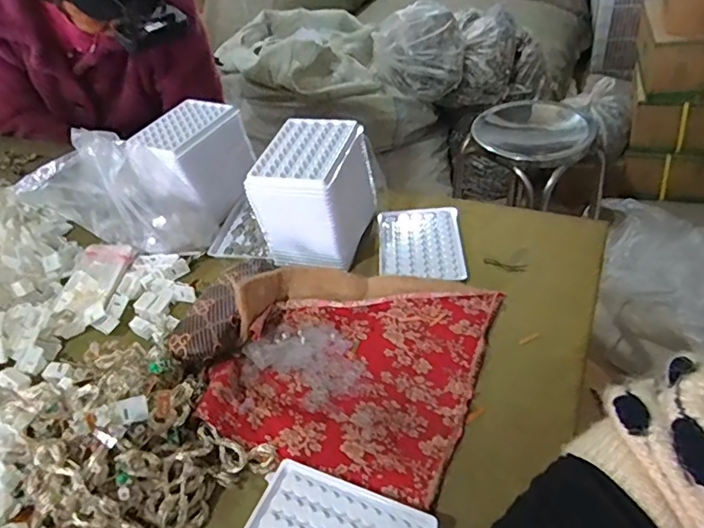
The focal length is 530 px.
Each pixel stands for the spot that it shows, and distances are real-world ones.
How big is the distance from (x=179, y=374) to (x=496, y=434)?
11.91 inches

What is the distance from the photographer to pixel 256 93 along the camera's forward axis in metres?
1.710

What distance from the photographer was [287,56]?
153.6cm

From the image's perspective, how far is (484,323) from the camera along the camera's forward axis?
1.731ft

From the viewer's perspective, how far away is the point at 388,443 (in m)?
0.446

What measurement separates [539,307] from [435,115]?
4.500 ft

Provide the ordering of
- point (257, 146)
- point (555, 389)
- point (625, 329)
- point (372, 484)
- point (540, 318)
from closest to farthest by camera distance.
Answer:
1. point (372, 484)
2. point (555, 389)
3. point (540, 318)
4. point (625, 329)
5. point (257, 146)

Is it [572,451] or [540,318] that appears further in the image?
[540,318]

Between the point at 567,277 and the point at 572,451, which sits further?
the point at 567,277

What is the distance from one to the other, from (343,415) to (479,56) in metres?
1.459

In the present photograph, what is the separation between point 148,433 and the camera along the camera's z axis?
17.55 inches

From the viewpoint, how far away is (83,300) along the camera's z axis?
2.048 ft

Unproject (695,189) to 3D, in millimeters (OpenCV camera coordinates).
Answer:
(1126, -245, 1749)

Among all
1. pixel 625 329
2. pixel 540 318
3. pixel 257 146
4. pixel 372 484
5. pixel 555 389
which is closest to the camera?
pixel 372 484

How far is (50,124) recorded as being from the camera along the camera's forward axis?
1.029m

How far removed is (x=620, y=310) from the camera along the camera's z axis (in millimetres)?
1435

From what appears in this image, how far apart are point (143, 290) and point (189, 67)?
556 mm

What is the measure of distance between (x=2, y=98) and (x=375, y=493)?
1.000m

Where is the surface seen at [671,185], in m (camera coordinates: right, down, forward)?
(1.063, -0.263, 1.775)

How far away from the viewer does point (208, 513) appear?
43.0 centimetres

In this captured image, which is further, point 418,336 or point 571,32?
point 571,32

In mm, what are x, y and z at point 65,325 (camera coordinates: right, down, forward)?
(-322, 70, 599)

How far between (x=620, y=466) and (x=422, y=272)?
327mm
